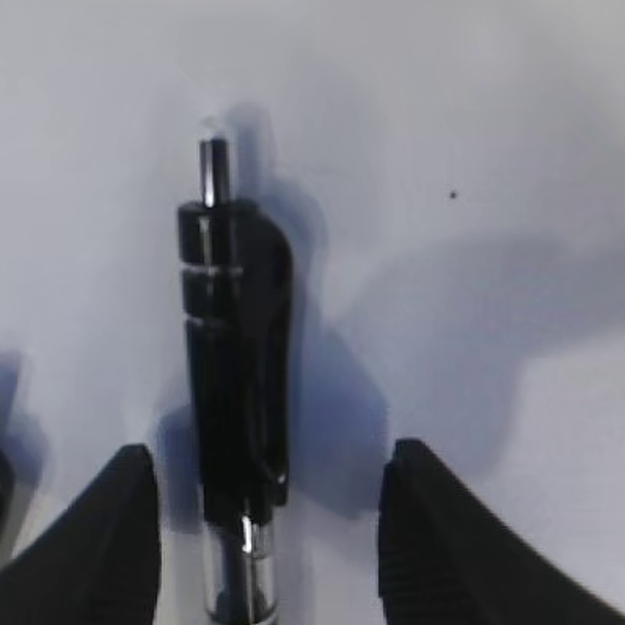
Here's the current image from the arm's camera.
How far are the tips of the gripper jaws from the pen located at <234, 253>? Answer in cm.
About 3.6 centimeters from the pen located at <234, 253>.
